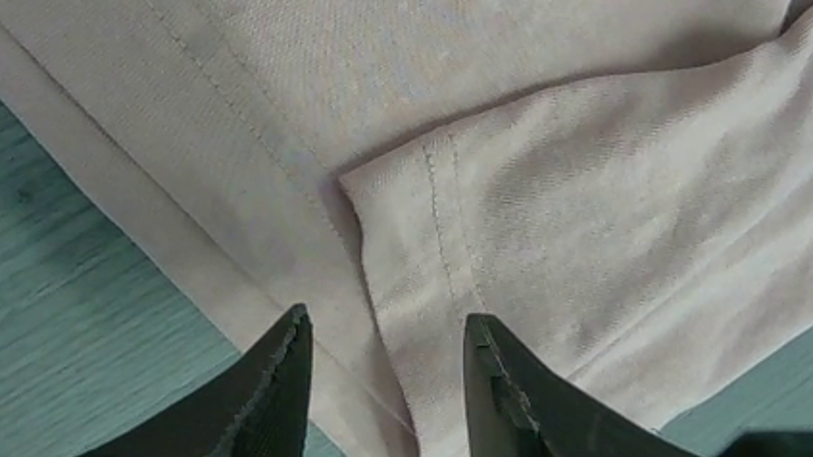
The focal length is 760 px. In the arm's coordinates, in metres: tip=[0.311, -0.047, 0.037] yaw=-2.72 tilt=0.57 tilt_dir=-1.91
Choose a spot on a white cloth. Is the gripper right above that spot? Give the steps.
White cloth: pixel (473, 6)
Going straight down, the gripper lands at: (349, 267)
Offset right in the picture ≈ 0.028 m
Offset up in the picture ≈ 0.055 m
Picture right, in the arm's axes = (cos(yaw), sin(yaw)) = (cos(-2.72), sin(-2.72)) = (-0.912, -0.409)
Picture up, in the arm's axes = (-sin(yaw), cos(yaw)) = (0.409, -0.912)
Move = offset right × picture right + offset up × picture up = 0.028 × (-0.912, -0.409) + 0.055 × (0.409, -0.912) = (-0.003, -0.062) m
New position = tip + move = (0.311, -0.047) + (-0.003, -0.062) = (0.308, -0.109) m
Length of the move = √((-0.003)² + (-0.062)²) = 0.062 m
Lined up (within 0.02 m)? 0.062 ≥ 0.02, so no
